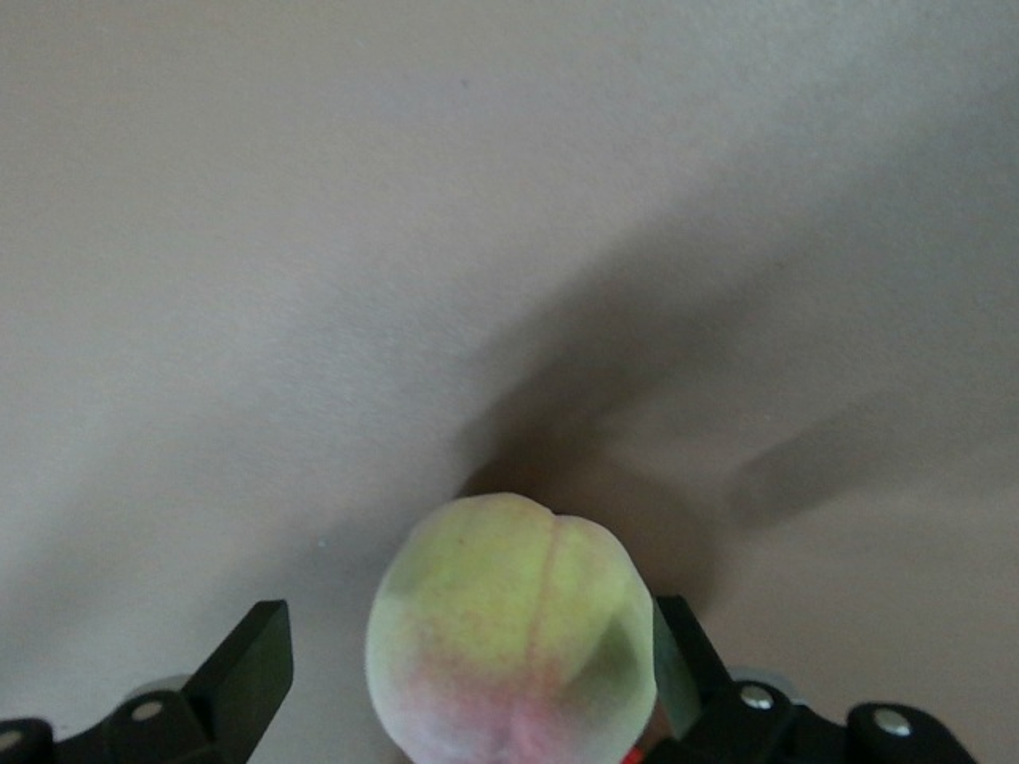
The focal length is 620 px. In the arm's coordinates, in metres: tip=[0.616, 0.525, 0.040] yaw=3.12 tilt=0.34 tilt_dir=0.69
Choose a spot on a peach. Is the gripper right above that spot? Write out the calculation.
Peach: at (511, 629)
Going straight down, the gripper lands at: (472, 608)
Error right in the picture ≈ 0.016 m
Error up in the picture ≈ 0.011 m (as if seen from straight overhead; perspective puts the point's pixel below the landing spot)
Picture right, in the arm's axes = (cos(yaw), sin(yaw)) = (cos(3.12), sin(3.12)) = (-1.000, 0.022)
Picture up, in the arm's axes = (-sin(yaw), cos(yaw)) = (-0.022, -1.000)
Move = error right × picture right + error up × picture up = 0.016 × (-1.000, 0.022) + 0.011 × (-0.022, -1.000) = (-0.016, -0.011) m
New position = tip + move = (0.616, 0.525) + (-0.016, -0.011) = (0.600, 0.514) m
Length of the move = √((-0.016)² + (-0.011)²) = 0.019 m
Lined up (within 0.02 m)? 0.019 < 0.02, so yes
